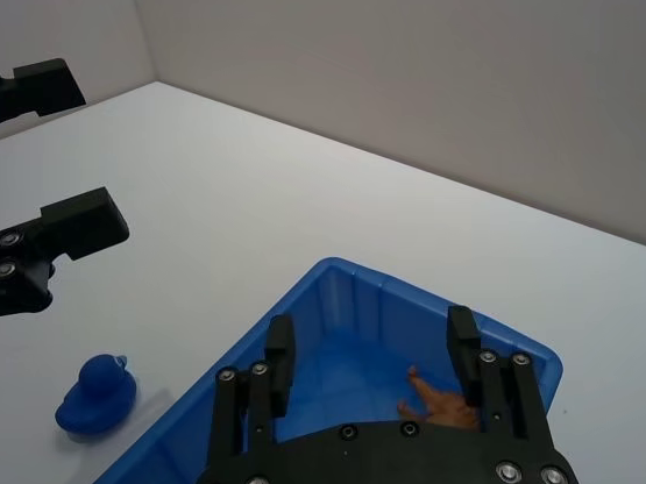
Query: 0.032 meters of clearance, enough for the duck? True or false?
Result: False
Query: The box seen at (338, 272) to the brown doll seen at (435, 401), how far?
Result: It's about 0.111 meters.
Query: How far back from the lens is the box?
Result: Depth: 0.341 meters.
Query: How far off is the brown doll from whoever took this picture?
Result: Maybe 0.293 meters.
